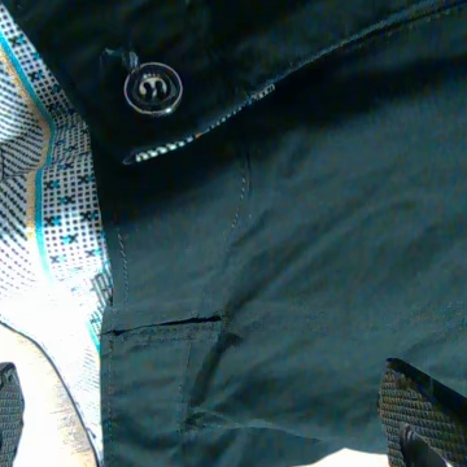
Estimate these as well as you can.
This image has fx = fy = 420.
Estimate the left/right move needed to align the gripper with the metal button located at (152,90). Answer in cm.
Left: 1.4cm.
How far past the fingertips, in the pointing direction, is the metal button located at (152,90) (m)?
About 0.058m.
